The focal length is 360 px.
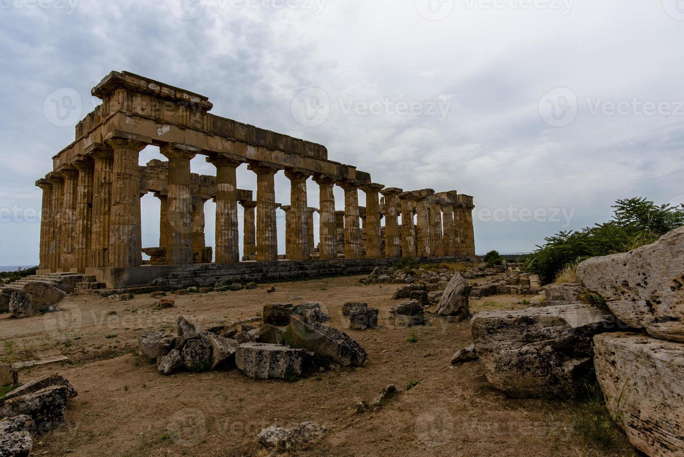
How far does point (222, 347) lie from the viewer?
541 centimetres

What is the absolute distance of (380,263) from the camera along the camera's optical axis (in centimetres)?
2666

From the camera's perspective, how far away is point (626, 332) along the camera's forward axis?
338 centimetres

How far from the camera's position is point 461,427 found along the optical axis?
130 inches

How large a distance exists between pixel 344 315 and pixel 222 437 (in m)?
5.56

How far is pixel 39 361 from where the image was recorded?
579 cm

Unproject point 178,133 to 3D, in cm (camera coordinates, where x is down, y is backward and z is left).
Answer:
(-462, -1762, 794)

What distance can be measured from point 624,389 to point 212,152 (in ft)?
63.3

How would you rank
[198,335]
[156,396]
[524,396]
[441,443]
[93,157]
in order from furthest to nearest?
1. [93,157]
2. [198,335]
3. [156,396]
4. [524,396]
5. [441,443]

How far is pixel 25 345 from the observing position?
6844mm

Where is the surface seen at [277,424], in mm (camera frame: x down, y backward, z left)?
(2016, -3740, 659)

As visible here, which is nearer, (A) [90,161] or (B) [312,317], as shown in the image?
(B) [312,317]

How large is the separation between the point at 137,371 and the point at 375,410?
3708mm

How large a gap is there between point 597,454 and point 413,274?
55.0 ft

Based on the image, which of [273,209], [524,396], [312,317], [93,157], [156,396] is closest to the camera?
[524,396]

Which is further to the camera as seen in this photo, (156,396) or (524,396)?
(156,396)

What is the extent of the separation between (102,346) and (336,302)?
6294 millimetres

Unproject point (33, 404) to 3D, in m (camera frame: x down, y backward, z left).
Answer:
(1.79, -3.69, 3.13)

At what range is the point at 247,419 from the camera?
385 cm

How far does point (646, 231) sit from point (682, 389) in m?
7.05

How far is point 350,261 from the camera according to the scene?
24.6m

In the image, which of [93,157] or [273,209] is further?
[273,209]

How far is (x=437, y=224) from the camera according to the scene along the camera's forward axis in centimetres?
3469
